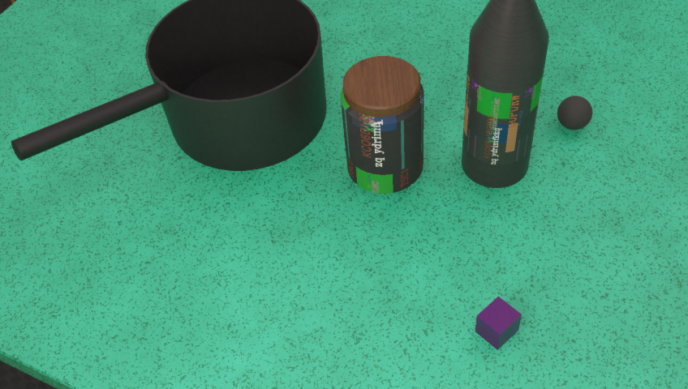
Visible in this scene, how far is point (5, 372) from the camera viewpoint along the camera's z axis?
177.7 centimetres

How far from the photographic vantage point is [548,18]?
3.589 ft

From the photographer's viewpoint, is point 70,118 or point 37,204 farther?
point 37,204

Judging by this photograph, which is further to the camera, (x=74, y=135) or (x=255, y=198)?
(x=255, y=198)

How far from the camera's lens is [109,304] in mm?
851

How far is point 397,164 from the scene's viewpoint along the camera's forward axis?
878 millimetres

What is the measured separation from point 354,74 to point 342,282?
21.6 centimetres

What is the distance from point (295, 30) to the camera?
1.01 meters

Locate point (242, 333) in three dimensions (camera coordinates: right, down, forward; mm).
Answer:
(-101, 139, 819)

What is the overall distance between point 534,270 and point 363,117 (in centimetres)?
23.6

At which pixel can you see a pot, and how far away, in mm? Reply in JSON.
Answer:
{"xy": [221, 69], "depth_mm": 1067}

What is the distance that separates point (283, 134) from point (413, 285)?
23.2 cm

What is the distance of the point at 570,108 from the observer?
0.94 metres

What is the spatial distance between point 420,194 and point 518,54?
0.698 feet

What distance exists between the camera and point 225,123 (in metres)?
0.89

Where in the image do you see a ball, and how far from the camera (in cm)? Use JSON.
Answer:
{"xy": [574, 113], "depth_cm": 93.4}

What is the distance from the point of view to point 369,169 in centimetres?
88.7

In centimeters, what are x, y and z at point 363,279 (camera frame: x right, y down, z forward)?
(2.0, 8.9, 84.9)

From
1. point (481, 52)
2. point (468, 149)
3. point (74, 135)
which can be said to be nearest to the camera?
point (481, 52)
